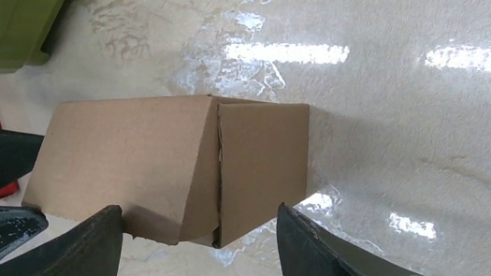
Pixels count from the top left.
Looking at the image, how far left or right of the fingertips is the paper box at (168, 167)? Estimate: 1.2 centimeters to the left.
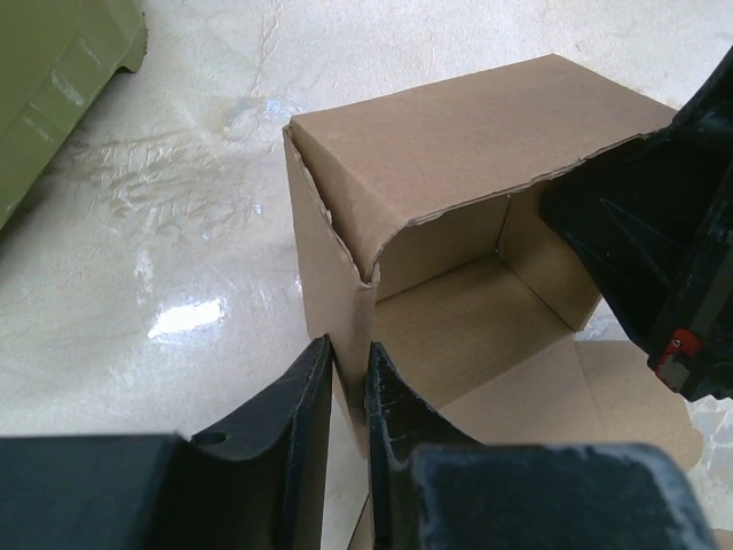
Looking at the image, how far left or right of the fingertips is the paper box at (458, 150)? Estimate: 2.9 centimeters to the right.
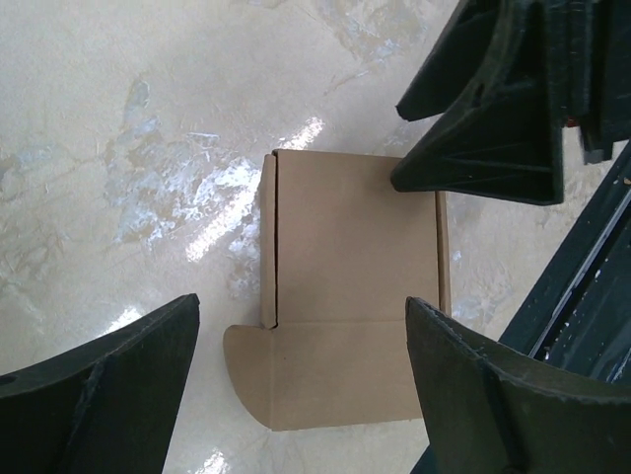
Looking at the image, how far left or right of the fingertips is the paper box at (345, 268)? Estimate: 2.2 centimeters to the right.
